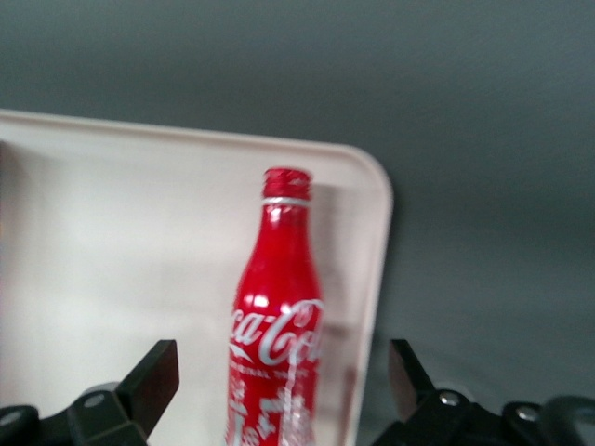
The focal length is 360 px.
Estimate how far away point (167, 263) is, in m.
0.25
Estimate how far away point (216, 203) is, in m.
0.25
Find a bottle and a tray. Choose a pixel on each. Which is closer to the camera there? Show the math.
Bottle: pixel (276, 325), depth: about 19.0 cm
Tray: pixel (112, 260), depth: about 26.1 cm
Comparison: 19.0 < 26.1
Closer: bottle
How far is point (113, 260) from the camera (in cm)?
26.1
